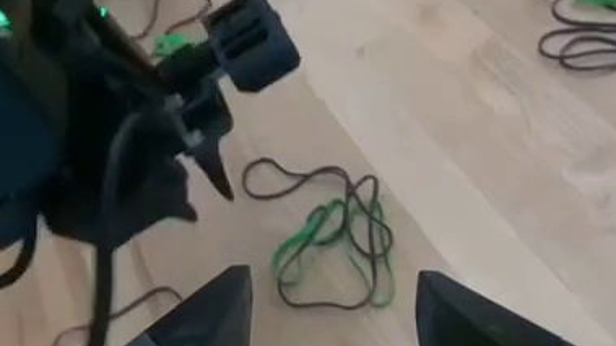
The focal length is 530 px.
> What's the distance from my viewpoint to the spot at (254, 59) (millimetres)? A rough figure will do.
Close to 239 millimetres.
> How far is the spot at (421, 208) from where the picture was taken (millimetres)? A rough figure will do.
Its depth is about 362 millimetres.
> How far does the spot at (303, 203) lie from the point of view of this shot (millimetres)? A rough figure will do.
About 391 millimetres.
